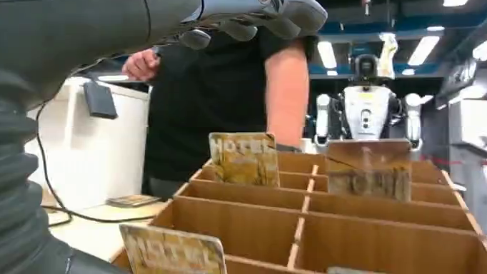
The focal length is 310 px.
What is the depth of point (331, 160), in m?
0.218
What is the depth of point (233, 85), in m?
0.656
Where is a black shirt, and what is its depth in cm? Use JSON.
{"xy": [207, 98], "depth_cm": 66.4}
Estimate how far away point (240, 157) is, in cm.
24.6
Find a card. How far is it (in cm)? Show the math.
Position in the image: (243, 150)
Endpoints: (212, 159), (277, 159)
Apparent size = 277 - 212 = 65 px
True size ≈ 5.4 cm
Distance = focal length * true size / apparent size = 310 * 5.4 / 65 = 25.8 cm
